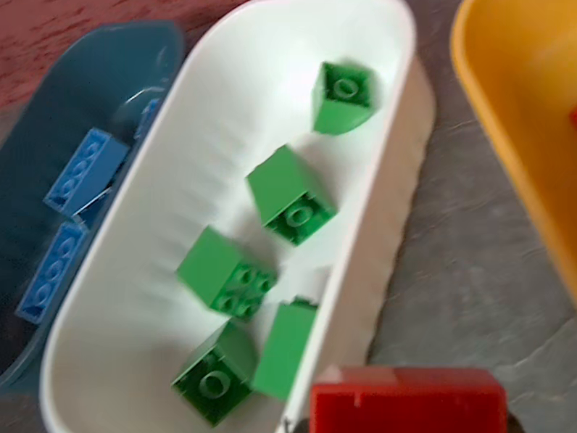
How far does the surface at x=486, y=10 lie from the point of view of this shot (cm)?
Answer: 21.4 cm
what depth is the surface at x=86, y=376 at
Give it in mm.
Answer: 291 mm
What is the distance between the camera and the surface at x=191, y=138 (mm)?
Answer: 331 mm
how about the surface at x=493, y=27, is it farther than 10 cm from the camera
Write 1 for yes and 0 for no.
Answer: 1
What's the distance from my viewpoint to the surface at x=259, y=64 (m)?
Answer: 0.339 m
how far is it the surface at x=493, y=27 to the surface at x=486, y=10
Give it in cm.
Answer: 0.9 cm
